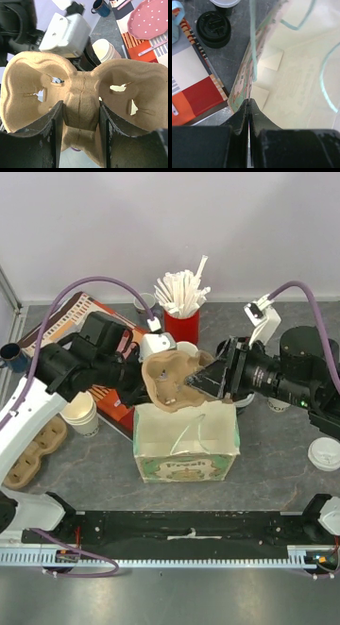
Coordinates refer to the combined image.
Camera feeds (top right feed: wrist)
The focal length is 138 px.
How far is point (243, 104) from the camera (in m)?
0.123
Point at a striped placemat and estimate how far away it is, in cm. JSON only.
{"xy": [189, 73], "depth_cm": 38.9}
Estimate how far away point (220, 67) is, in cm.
40.5
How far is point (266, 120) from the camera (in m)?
0.087
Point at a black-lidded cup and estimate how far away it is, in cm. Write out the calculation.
Position in the image: (213, 28)
Edges: (196, 29), (230, 29)
Span in pixels = 230 - 196 = 34 px
Physical span ≈ 8.7 cm
Distance from the camera = focal length · physical span / span in pixels = 138 · 8.7 / 34 = 35.3 cm
